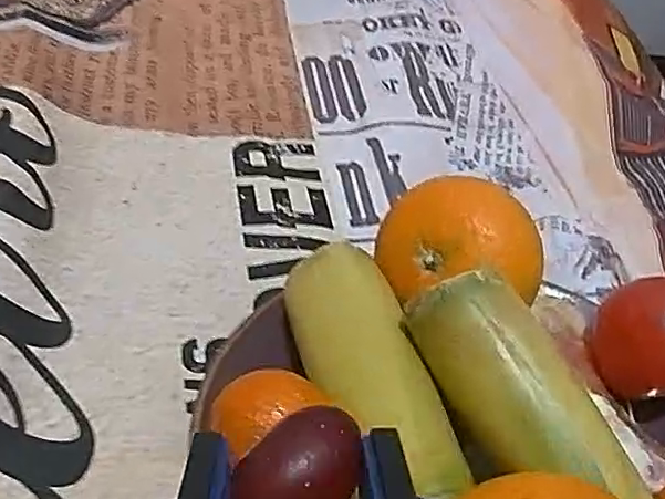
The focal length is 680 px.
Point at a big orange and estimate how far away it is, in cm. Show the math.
Location: (449, 227)
Edge pixels: (376, 241), (540, 239)
Apparent span = sqrt((540 - 376)**2 + (241 - 239)**2) = 164 px
Actual span ~ 5.9 cm
Depth = focal length * actual span / apparent span = 680 * 5.9 / 164 = 24.5 cm
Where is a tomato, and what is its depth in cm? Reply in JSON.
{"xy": [652, 336], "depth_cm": 21.9}
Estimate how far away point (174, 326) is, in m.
0.250
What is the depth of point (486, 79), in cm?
38.2
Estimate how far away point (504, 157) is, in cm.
35.1
